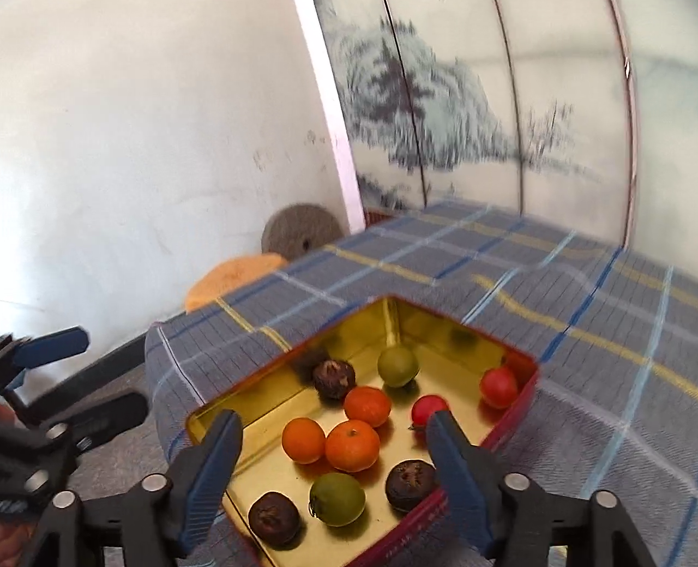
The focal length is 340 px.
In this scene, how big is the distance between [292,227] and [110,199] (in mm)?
933

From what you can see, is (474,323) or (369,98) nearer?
(474,323)

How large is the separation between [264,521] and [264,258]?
0.979 metres

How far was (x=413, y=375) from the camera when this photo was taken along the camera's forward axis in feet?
0.914

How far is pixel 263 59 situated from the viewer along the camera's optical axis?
142.0 cm

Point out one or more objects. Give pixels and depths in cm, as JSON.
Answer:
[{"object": "green fruit", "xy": [337, 498], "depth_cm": 17.7}, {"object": "tin", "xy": [421, 524], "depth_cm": 15.6}]

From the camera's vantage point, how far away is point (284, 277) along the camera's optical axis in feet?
1.778

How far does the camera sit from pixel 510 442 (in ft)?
0.709

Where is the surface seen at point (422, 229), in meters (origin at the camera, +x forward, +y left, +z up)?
(0.627, -0.140, 0.104)

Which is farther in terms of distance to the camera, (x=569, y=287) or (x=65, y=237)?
(x=65, y=237)

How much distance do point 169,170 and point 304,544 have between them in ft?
5.277

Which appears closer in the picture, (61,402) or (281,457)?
(281,457)

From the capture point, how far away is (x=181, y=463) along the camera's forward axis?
0.072 metres

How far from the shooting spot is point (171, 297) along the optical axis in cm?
154.4

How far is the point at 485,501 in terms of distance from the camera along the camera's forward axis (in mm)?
62

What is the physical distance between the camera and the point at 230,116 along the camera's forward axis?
56.88 inches

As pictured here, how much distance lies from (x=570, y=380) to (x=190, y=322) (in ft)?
1.634

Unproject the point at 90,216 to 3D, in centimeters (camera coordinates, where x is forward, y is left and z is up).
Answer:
(119.3, 117.2, 35.5)
